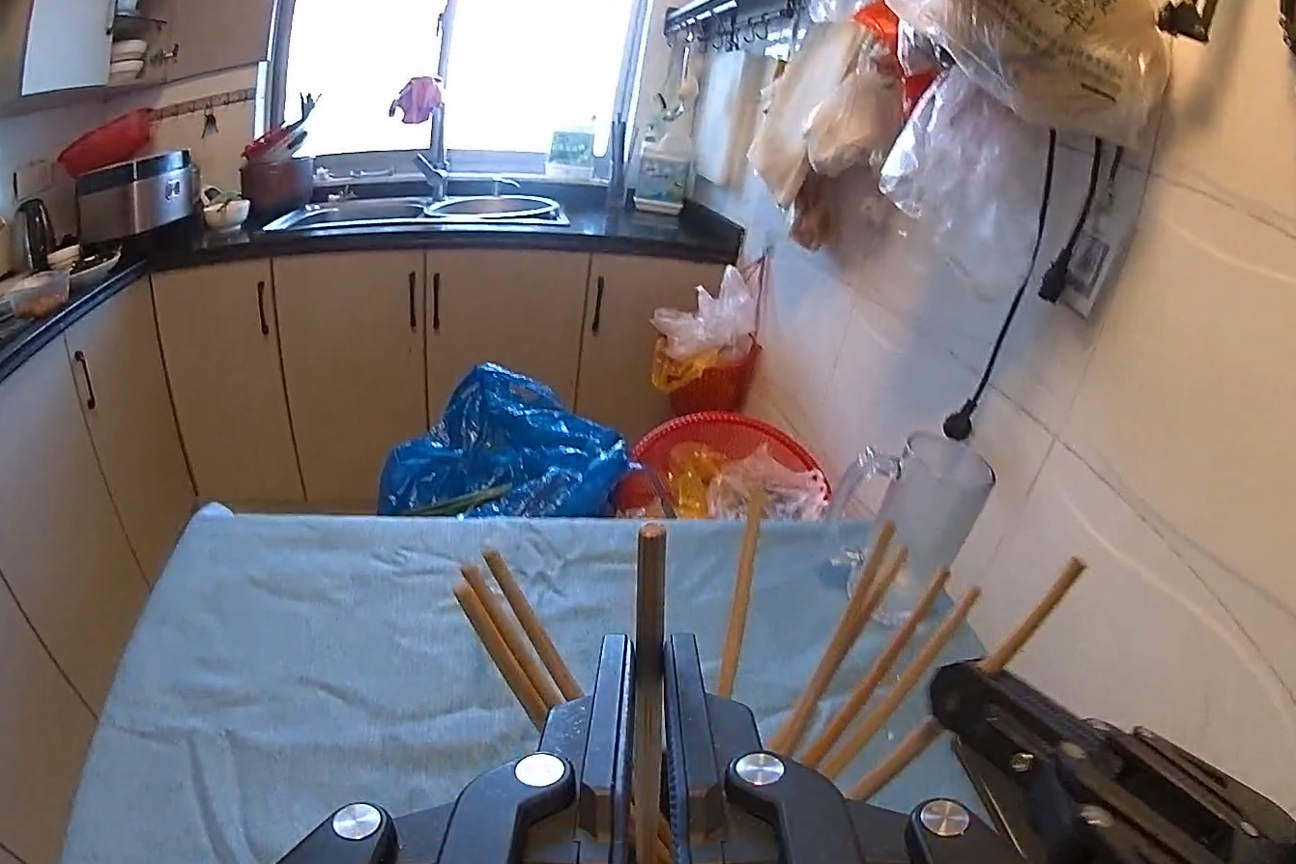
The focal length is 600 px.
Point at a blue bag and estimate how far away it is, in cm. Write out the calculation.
Location: (506, 449)
Opposite edges: (412, 440), (624, 441)
Span in pixels = √((624 - 412)² + (441 - 440)²) = 212 px
Actual span ≈ 28.1 cm
Distance = focal length × actual span / span in pixels = 600 × 28.1 / 212 = 79.5 cm
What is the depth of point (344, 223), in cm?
114.8
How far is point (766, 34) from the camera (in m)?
1.018
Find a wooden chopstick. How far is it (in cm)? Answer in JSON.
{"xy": [855, 702], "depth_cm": 21.1}
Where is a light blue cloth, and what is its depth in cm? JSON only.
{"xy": [302, 667], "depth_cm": 34.3}
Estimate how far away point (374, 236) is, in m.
1.094
